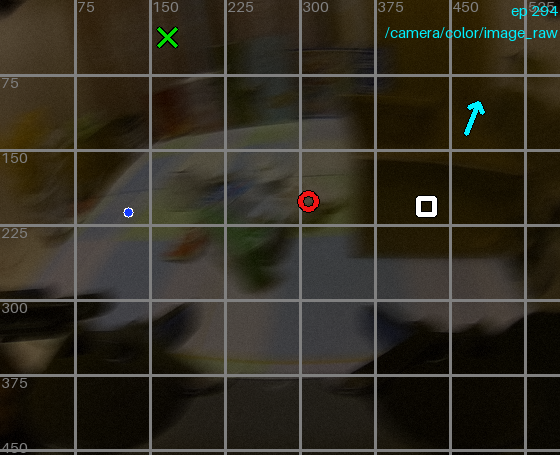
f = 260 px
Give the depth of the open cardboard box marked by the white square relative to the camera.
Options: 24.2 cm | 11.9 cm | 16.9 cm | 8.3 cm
24.2 cm
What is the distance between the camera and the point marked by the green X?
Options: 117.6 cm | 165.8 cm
117.6 cm
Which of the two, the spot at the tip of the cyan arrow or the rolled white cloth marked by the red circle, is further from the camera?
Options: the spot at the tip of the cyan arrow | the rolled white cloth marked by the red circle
the spot at the tip of the cyan arrow
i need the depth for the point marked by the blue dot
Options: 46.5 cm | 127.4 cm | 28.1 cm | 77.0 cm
46.5 cm
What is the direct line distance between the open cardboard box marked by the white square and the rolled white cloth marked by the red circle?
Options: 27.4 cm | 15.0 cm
15.0 cm
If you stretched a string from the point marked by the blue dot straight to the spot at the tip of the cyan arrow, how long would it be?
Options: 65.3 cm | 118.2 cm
118.2 cm
